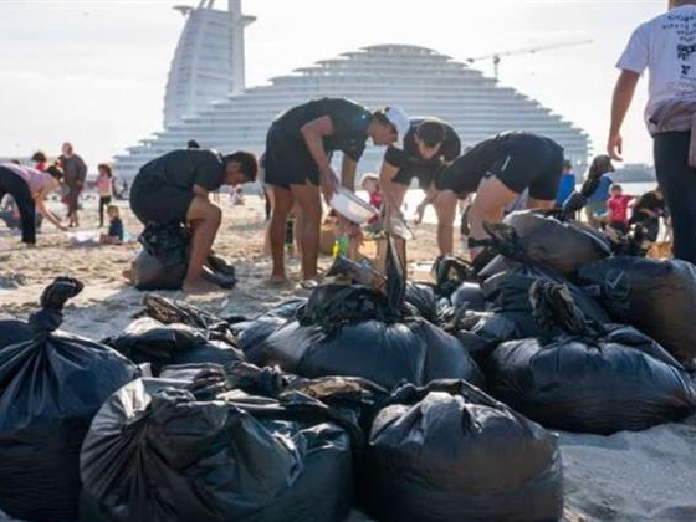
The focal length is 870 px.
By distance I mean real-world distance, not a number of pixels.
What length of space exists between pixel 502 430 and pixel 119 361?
0.91 meters

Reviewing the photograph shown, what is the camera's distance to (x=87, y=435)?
68.2 inches

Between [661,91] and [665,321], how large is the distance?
1.30 metres

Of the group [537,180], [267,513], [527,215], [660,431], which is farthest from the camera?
[537,180]

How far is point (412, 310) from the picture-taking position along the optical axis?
8.58ft

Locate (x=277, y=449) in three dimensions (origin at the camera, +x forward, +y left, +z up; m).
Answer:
(1.64, 0.13, -0.36)

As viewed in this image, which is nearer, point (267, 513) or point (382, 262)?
point (267, 513)

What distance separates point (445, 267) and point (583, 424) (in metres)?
1.28

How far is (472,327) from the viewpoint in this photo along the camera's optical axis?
2.89 meters

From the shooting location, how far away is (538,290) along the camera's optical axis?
277 cm

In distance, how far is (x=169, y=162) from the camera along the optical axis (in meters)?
5.53

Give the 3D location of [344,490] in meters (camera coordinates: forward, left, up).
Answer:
(1.81, 0.01, -0.48)

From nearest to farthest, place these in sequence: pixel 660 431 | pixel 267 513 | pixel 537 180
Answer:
pixel 267 513
pixel 660 431
pixel 537 180

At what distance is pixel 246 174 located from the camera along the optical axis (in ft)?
17.1

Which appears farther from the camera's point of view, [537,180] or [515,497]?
[537,180]

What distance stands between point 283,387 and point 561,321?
45.0 inches

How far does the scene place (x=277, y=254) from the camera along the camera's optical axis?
5732mm

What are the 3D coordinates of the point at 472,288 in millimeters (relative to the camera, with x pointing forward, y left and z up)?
(3405, -488, -109)

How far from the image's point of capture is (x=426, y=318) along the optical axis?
112 inches

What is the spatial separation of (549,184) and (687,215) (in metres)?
1.21

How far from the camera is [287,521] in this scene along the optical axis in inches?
65.3

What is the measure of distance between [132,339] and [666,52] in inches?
110

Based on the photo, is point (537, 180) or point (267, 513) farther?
point (537, 180)
